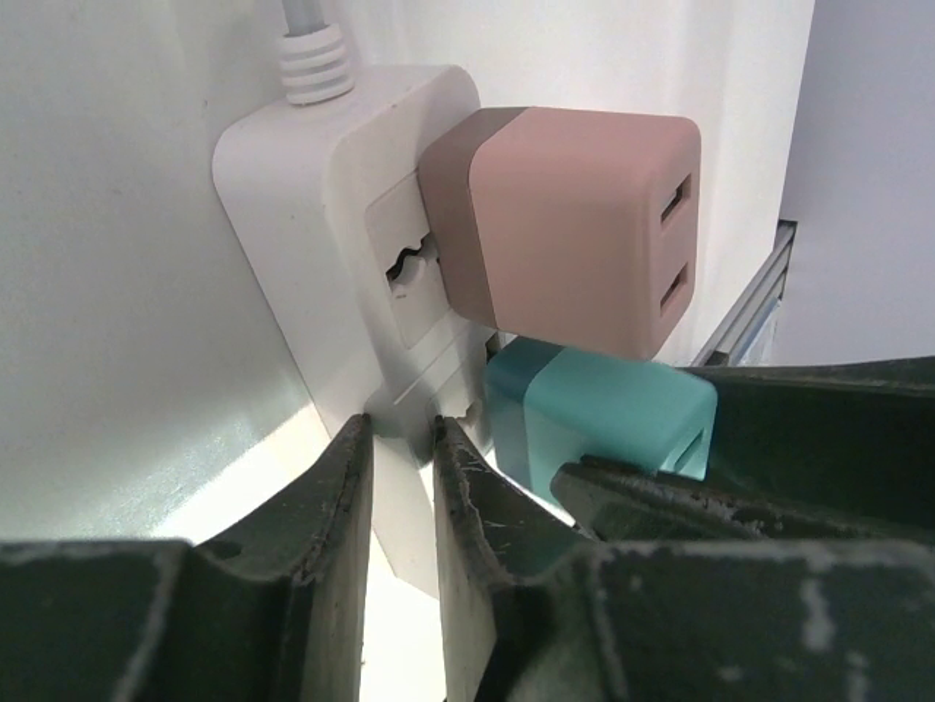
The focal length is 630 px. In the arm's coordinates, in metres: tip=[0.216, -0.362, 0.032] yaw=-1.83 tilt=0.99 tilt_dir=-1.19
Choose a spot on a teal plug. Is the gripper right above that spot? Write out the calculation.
Teal plug: pixel (580, 402)
Where the gripper would land: (403, 427)
Gap right in the picture ≈ 0.012 m
Gap up in the picture ≈ 0.014 m
Picture right, in the arm's axes = (cos(yaw), sin(yaw)) = (cos(-1.83), sin(-1.83)) = (-0.256, -0.967)
Picture up, in the arm's axes = (-sin(yaw), cos(yaw)) = (0.967, -0.256)
Move = gap right × picture right + gap up × picture up = 0.012 × (-0.256, -0.967) + 0.014 × (0.967, -0.256) = (0.010, -0.015) m
New position = tip + move = (0.216, -0.362) + (0.010, -0.015) = (0.226, -0.377) m
Length of the move = √(0.010² + (-0.015)²) = 0.018 m
Lined up (within 0.02 m)? 0.018 < 0.02, so yes
